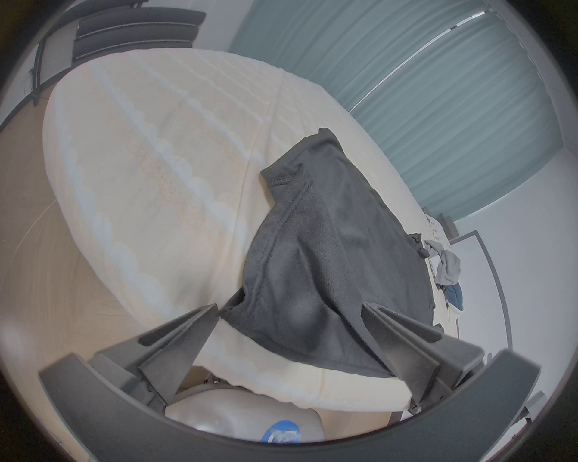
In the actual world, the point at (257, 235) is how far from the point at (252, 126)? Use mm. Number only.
162

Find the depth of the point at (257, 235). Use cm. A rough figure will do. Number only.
13

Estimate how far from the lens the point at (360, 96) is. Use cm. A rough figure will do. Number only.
105

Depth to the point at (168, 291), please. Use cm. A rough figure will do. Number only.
8

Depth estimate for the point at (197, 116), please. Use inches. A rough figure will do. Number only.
5

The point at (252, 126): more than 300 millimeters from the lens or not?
Nope

